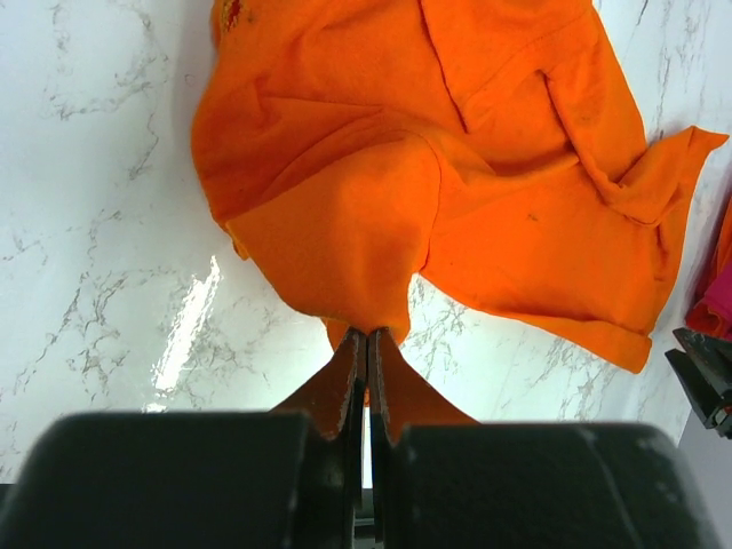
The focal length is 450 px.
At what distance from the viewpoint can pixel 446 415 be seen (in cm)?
7.8

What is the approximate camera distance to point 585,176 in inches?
14.79

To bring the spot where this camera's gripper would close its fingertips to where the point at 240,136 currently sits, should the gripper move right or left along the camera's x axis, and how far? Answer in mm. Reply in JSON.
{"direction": "left", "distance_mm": 58}

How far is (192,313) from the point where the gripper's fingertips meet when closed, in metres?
0.107

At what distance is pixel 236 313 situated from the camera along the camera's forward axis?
0.228 meters

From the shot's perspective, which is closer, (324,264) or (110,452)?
(110,452)

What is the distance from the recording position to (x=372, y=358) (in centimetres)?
11.0

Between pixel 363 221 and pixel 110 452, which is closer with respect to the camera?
pixel 110 452

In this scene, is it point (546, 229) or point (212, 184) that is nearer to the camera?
point (212, 184)

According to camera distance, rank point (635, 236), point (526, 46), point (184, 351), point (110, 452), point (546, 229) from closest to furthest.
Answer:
point (110, 452) → point (184, 351) → point (526, 46) → point (546, 229) → point (635, 236)

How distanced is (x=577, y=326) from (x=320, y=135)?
1.012 ft

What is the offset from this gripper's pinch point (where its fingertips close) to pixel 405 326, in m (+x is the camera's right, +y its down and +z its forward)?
(0.013, -0.001, 0.010)

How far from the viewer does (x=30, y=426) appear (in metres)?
0.185

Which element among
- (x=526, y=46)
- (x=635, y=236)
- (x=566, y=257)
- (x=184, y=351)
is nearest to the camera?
(x=184, y=351)

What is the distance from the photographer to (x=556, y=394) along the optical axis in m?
0.436

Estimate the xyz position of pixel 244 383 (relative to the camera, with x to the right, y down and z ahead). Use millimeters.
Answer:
(-68, 57, 238)

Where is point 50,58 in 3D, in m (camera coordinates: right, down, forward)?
(-0.119, -0.081, 0.164)

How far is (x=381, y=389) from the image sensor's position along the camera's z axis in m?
0.089

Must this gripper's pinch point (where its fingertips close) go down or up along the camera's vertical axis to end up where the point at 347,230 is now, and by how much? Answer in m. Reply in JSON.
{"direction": "up", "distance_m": 0.033}

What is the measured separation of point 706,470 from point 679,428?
99mm

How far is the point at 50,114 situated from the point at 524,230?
0.300m

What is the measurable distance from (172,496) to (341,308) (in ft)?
0.374

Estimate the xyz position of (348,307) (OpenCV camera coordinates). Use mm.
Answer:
(-8, 10, 144)

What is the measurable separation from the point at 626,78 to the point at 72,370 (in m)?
0.463

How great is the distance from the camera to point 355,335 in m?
0.128

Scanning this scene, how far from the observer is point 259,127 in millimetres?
208

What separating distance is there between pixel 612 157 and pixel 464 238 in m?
0.177
